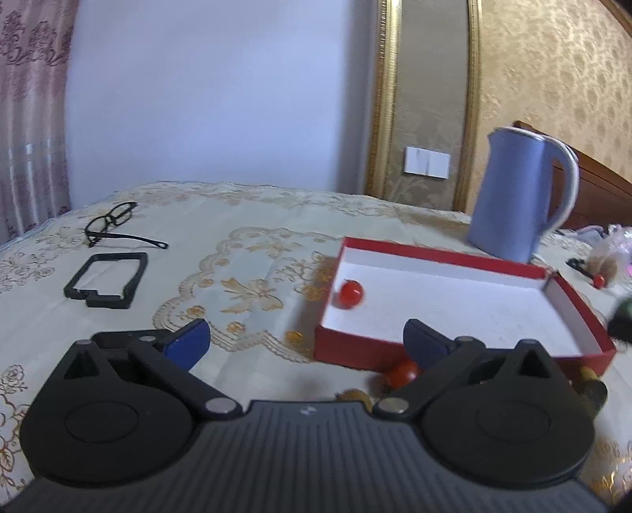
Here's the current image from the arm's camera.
camera range to the spot at pixel <98, 188>:
96.9 centimeters
farther target (the spot at pixel <501, 302>, the spot at pixel <492, 469>):
the spot at pixel <501, 302>
sensor-to-spot at pixel <145, 225> distance:
45.2 centimeters
